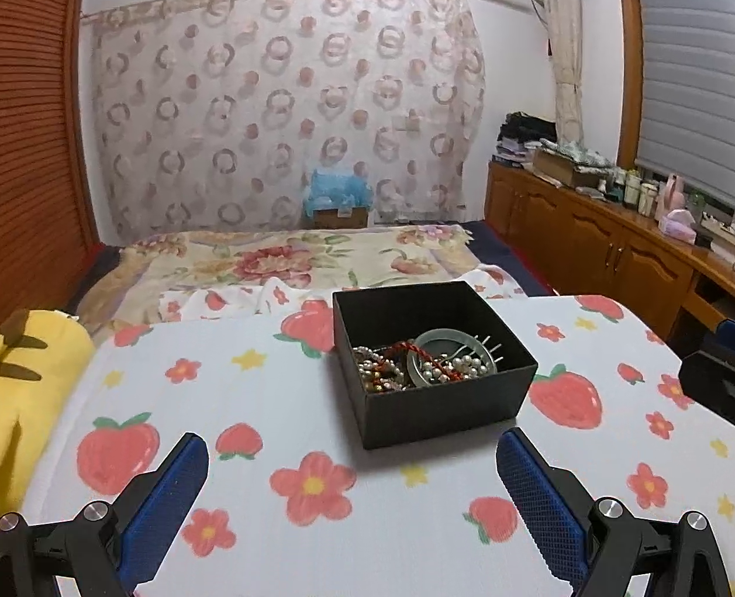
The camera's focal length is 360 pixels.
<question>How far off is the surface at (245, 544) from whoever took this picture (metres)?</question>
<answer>Roughly 0.167 metres.</answer>
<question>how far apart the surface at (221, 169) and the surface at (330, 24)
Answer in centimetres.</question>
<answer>Somewhere around 106.1 centimetres.</answer>
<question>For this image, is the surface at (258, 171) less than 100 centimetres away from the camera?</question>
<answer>no</answer>
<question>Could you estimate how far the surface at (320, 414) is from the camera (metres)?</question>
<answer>Somewhere near 0.265 metres.</answer>
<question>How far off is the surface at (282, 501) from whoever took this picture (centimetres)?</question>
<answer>Looks like 19.6 centimetres.</answer>
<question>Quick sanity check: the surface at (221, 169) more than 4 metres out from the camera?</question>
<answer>no</answer>
